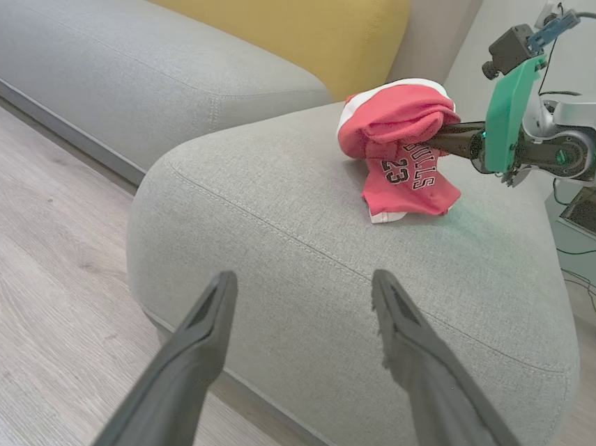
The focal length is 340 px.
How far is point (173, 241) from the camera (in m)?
0.41
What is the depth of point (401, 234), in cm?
37.7
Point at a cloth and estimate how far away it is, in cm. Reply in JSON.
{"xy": [394, 115], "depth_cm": 36.6}
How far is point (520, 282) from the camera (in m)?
0.37
